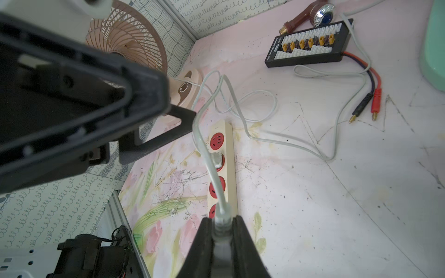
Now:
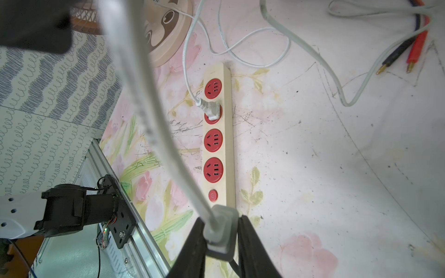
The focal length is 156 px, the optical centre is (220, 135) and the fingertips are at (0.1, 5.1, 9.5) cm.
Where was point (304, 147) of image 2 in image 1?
[299, 191]
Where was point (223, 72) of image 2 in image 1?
[225, 127]
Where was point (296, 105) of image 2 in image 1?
[287, 152]
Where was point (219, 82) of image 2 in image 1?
[222, 135]
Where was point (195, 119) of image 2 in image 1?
[203, 167]
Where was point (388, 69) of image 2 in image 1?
[358, 118]
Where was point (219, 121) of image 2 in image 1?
[222, 168]
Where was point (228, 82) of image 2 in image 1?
[229, 135]
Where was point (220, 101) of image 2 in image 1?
[222, 151]
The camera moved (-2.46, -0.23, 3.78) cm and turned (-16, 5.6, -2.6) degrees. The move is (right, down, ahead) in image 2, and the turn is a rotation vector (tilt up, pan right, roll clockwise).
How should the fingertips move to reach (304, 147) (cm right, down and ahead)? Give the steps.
In image 1: (299, 191)
Lens distortion: small
Without the rotation = (299, 191) rotated by (16, -5.6, 2.6) degrees = (275, 147)
Disparity in x = 275 − 304 = -29 px
Pixels from centre = 275 − 220 = 55 px
Depth = (focal length × move right − pixels from centre × move ahead) ÷ disparity = (156 × (-2.46) − 55 × 3.78) ÷ (-29) = (-383.76 − 207.9) ÷ (-29) = -591.66 ÷ (-29) = 20.4 cm
Right of the camera = (x − centre x) × depth ÷ focal length = (304 − 220) × 20.4 ÷ 156 = 11.0 cm
Down from the camera = (y − centre y) × depth ÷ focal length = (147 − 135) × 20.4 ÷ 156 = 1.6 cm
Offset = (right, down, depth) − fingertips = (11.0, 1.6, 20.4) − (0.1, 5.1, 9.5) = (10.9, -3.5, 10.9) cm
Is that point where the fingertips would close? no
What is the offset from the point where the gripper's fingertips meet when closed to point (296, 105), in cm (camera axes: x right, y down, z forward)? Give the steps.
In image 1: (287, 152)
Lens distortion: small
Without the rotation = (287, 152) rotated by (16, -5.6, 2.6) degrees = (270, 111)
Disparity in x = 270 − 296 = -26 px
Pixels from centre = 270 − 220 = 50 px
Depth = (focal length × move right − pixels from centre × move ahead) ÷ disparity = (156 × (-2.46) − 50 × 3.78) ÷ (-26) = (-383.76 − 189) ÷ (-26) = -572.76 ÷ (-26) = 22.0 cm
Right of the camera ≈ 10.7 cm
Down from the camera ≈ -3.9 cm
Offset = (right, down, depth) − fingertips = (10.7, -3.9, 22.0) − (0.1, 5.1, 9.5) = (10.6, -9.0, 12.5) cm
Is that point where the fingertips would close? no
